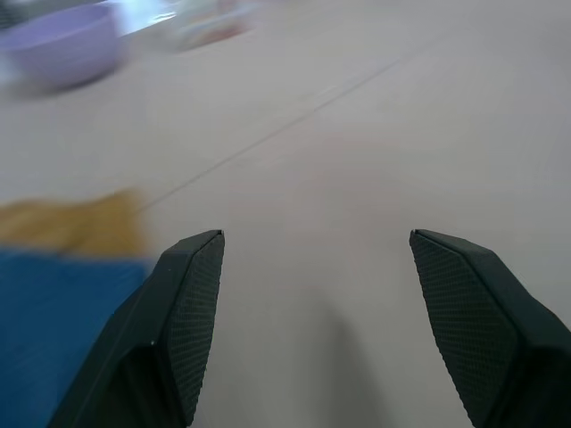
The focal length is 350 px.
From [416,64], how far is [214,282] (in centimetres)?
25.6

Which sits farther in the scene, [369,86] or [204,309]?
[369,86]

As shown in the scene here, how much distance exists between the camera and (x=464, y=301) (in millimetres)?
74

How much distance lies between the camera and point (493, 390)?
0.064m

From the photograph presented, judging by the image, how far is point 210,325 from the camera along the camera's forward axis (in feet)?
0.272

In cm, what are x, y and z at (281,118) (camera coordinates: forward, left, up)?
(24.9, 0.3, 6.9)

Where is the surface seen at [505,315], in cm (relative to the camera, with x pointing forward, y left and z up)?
(6.1, -3.9, -1.8)

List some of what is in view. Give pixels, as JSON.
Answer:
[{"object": "blue sock", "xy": [53, 331]}]

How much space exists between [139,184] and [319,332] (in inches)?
5.95

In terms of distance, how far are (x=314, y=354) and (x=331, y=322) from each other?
0.046 ft

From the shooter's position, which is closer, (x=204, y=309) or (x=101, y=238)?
(x=204, y=309)

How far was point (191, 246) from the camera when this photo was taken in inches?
3.30

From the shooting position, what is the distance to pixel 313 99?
0.854 feet

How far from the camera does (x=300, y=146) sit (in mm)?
221

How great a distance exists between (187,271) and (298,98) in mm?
220

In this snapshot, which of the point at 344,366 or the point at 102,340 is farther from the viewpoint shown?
the point at 344,366

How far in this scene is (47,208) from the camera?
7.57 inches

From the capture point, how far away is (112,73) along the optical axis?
37.5 cm
